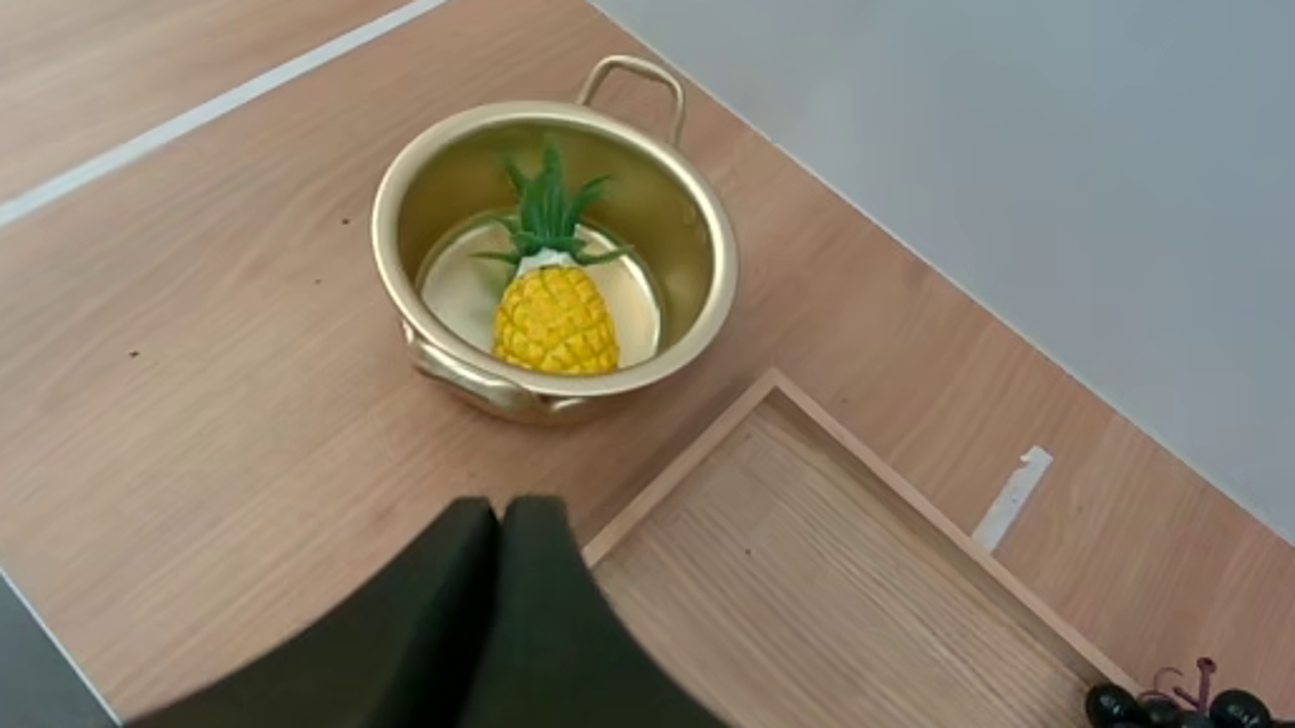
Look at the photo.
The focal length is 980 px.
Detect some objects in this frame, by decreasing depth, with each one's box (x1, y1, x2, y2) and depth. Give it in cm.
- gold metal pot: [373, 55, 738, 423]; 47.6 cm
- yellow toy pineapple: [491, 144, 622, 375]; 42.6 cm

